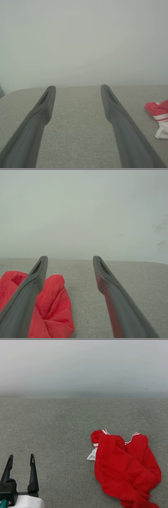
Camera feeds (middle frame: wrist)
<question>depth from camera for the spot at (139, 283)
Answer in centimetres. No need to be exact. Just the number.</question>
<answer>36</answer>
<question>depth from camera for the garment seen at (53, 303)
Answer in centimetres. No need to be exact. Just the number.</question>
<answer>23</answer>
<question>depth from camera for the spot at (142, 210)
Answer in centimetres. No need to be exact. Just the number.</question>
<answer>58</answer>
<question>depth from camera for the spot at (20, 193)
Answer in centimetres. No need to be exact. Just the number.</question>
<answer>56</answer>
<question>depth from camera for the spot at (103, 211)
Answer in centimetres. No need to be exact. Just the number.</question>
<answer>59</answer>
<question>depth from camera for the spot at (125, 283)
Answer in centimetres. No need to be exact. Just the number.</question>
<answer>35</answer>
